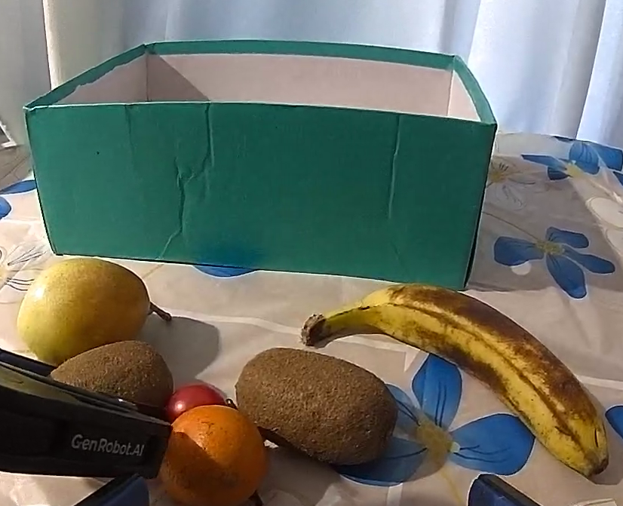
Which is nearer to the camera, would you say: the spot at 10,77 or the spot at 336,319? the spot at 336,319
Which is nearer to the camera, would you say: the spot at 570,233 or the yellow spotted banana seen at 474,345? the yellow spotted banana seen at 474,345
Which is nearer to the camera, would you say: the spot at 81,381 or the spot at 309,119? the spot at 81,381
Which is nearer to the camera, would you say: the spot at 563,170 or the spot at 240,142? the spot at 240,142
